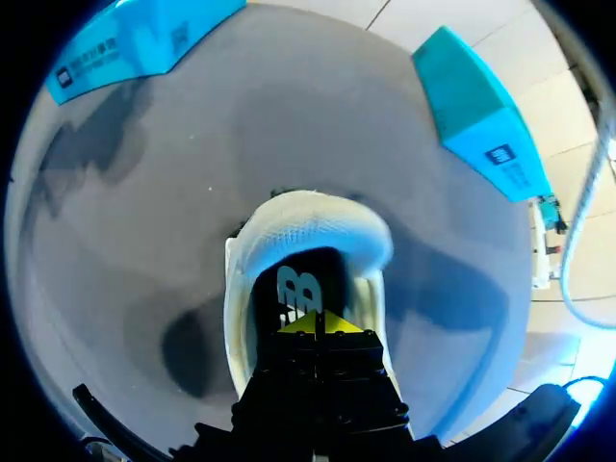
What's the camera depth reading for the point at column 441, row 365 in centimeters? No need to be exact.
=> The photo places the point at column 441, row 365 at a depth of 21cm.
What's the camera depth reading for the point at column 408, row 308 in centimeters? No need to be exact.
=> The photo places the point at column 408, row 308 at a depth of 20cm.
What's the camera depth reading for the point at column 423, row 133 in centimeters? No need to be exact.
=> The photo places the point at column 423, row 133 at a depth of 25cm.
